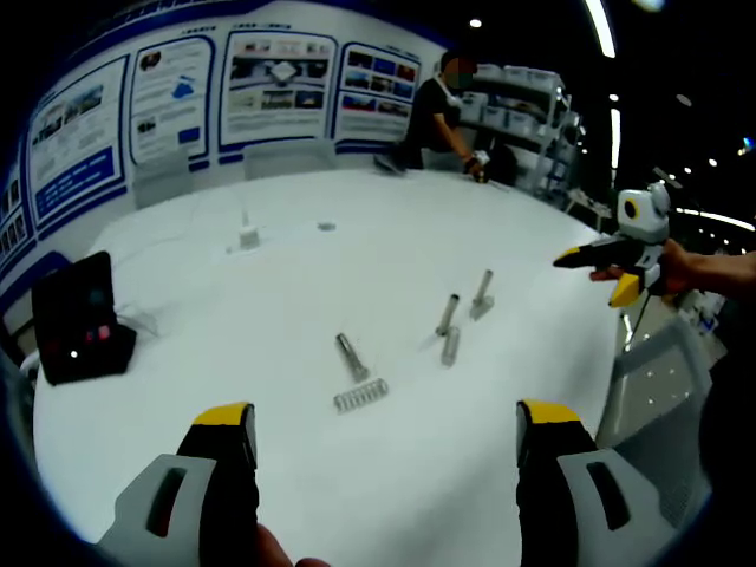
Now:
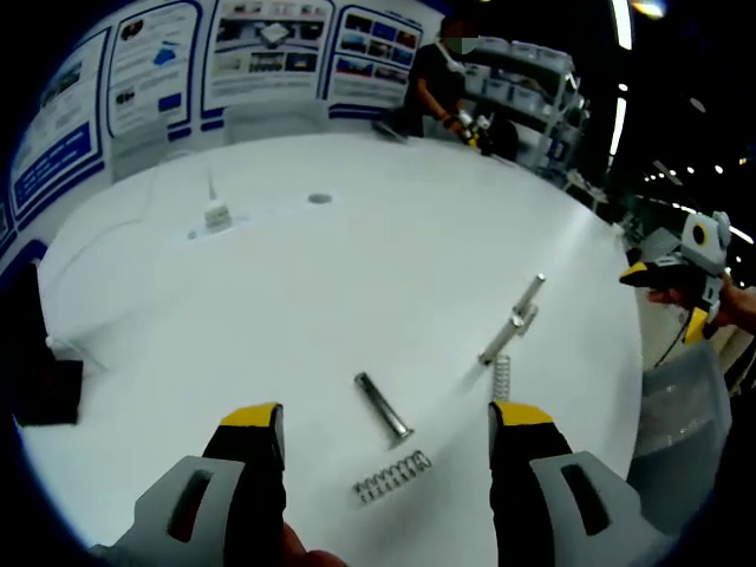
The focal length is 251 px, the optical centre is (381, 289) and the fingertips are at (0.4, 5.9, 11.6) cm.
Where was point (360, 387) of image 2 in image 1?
[340, 343]
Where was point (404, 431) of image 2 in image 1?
[365, 370]
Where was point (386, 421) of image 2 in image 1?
[353, 366]
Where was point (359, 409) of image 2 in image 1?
[340, 355]
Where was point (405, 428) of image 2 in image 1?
[366, 367]
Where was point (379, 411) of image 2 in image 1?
[350, 359]
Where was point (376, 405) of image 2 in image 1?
[348, 355]
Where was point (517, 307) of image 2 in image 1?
[476, 298]
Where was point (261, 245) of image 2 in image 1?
[284, 258]
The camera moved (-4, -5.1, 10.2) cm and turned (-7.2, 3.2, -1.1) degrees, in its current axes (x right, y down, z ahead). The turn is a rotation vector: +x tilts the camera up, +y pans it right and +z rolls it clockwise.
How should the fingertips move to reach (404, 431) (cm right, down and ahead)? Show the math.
Same point in image 1: (365, 370)
Lens distortion: too large to triangulate
Depth by eye ≈ 15.1 cm
Right of the camera ≈ 1.5 cm
Down from the camera ≈ 9.7 cm
From the fingertips = (right, down, depth) − fingertips = (1.5, 9.7, 15.1) − (0.4, 5.9, 11.6) = (1.1, 3.8, 3.5) cm
If I closed now, would that point be between the fingertips? no
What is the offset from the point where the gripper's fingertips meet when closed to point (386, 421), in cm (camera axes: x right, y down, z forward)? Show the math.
Same point in image 1: (353, 366)
Lens distortion: too large to triangulate
Depth by eye ≈ 15.6 cm
Right of the camera ≈ 0.3 cm
Down from the camera ≈ 9.0 cm
From the fingertips = (right, down, depth) − fingertips = (0.3, 9.0, 15.6) − (0.4, 5.9, 11.6) = (-0.1, 3.1, 4.0) cm
If I closed now, would that point be between the fingertips? no
